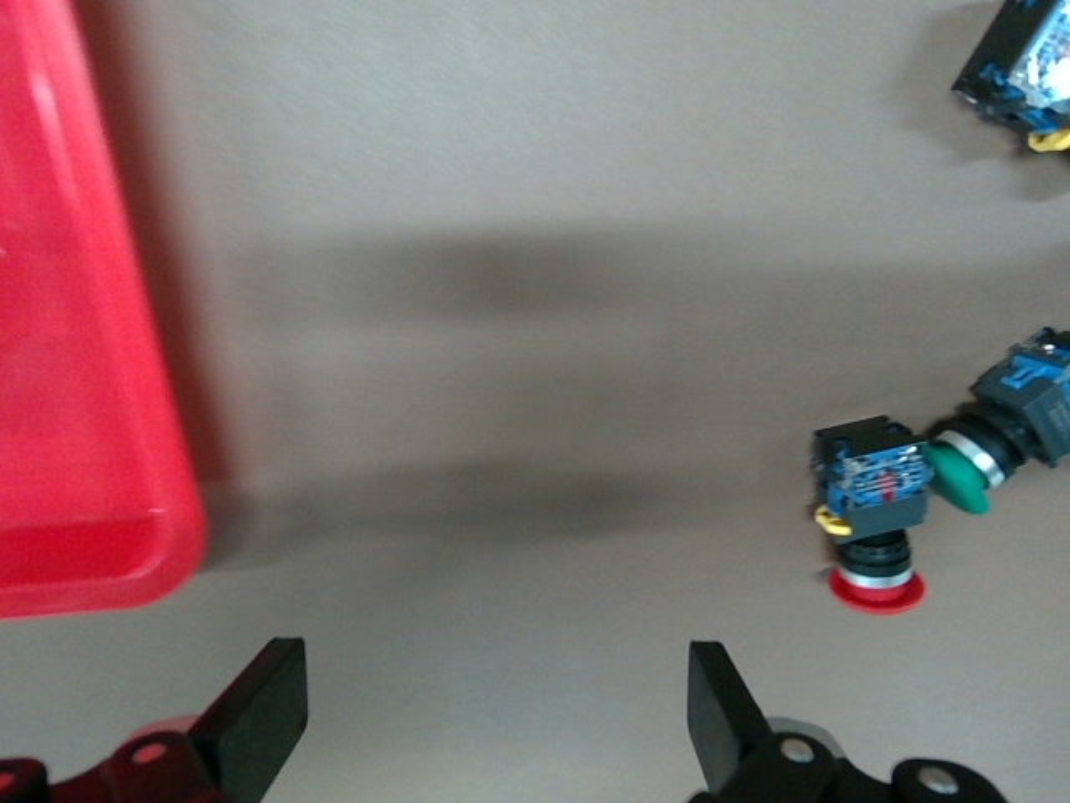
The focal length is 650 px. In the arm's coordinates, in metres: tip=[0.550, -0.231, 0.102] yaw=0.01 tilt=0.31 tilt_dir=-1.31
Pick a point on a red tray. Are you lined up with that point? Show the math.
Red tray: pixel (102, 519)
Going straight down, the gripper lands at: (492, 459)
Error right in the image ≈ -0.156 m
Error up in the image ≈ -0.015 m
Image right, in the arm's axes = (cos(yaw), sin(yaw)) = (cos(0.01), sin(0.01)) = (1.000, 0.010)
Image up, in the arm's axes = (-sin(yaw), cos(yaw)) = (-0.010, 1.000)
Move = error right * image right + error up * image up = -0.156 * (1.000, 0.010) + (-0.015) * (-0.010, 1.000) = (-0.156, -0.017) m
Target = tip + move = (0.550, -0.231) + (-0.156, -0.017) = (0.394, -0.248) m
Distance to move = sqrt((-0.156)^2 + (-0.017)^2) = 0.157 m
Lined up (within 0.02 m)? 0.157 >= 0.02, so no
